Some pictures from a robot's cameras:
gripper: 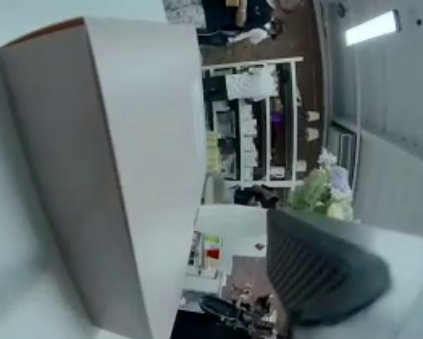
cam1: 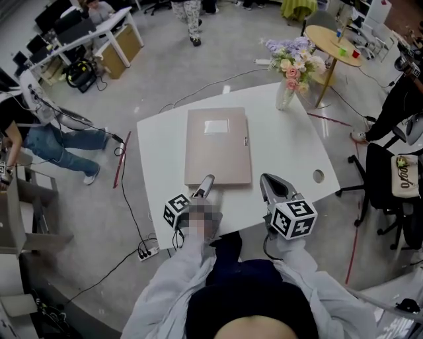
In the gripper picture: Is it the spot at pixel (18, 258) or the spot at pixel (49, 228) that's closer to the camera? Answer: the spot at pixel (18, 258)
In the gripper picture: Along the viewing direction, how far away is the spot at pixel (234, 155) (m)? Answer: 4.3 m
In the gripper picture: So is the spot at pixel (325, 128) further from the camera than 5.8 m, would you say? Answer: nope
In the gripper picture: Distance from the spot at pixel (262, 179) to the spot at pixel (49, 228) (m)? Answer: 4.4 m
